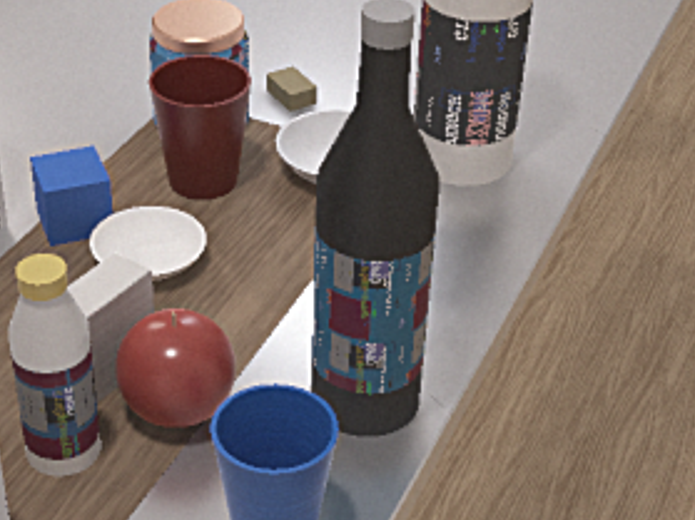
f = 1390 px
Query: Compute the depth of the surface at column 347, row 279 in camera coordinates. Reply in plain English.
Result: Around 34.1 inches.
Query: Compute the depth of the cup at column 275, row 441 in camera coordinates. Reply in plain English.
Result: Around 34.4 inches.
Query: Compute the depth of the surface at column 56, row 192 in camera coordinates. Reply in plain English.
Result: Around 42.2 inches.
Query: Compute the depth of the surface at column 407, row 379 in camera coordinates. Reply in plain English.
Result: Around 36.5 inches.
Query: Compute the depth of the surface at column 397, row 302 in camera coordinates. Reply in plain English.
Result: Around 34.5 inches.
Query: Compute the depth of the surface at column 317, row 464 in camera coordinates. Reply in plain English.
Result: Around 31.8 inches.
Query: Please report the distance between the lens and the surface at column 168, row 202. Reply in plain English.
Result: 45.4 inches from the camera.
